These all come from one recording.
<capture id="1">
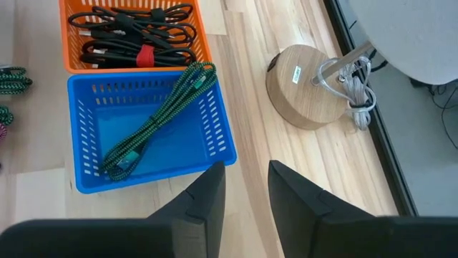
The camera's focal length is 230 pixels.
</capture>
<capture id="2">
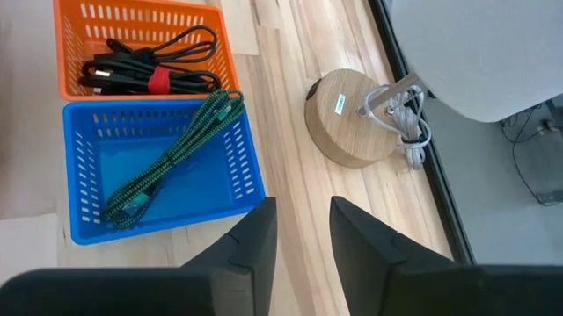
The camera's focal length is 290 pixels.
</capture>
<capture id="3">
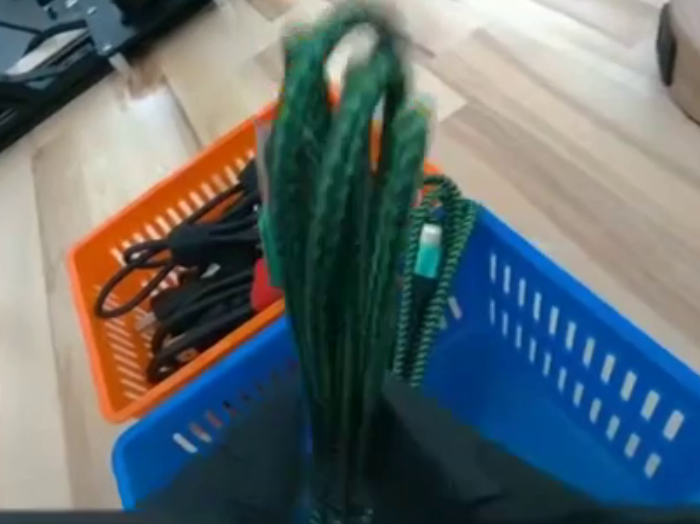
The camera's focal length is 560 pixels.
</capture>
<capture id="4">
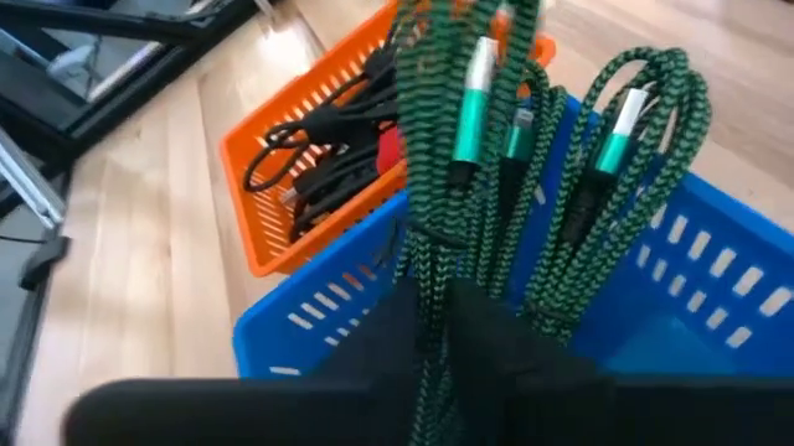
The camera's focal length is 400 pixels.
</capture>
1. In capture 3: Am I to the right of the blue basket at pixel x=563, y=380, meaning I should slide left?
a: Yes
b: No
b
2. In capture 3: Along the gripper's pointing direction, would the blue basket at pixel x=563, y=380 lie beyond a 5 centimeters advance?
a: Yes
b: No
a
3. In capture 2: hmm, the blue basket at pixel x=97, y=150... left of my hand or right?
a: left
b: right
a
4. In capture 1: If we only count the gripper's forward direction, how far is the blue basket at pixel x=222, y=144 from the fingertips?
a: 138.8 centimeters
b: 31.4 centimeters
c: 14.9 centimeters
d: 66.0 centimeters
c
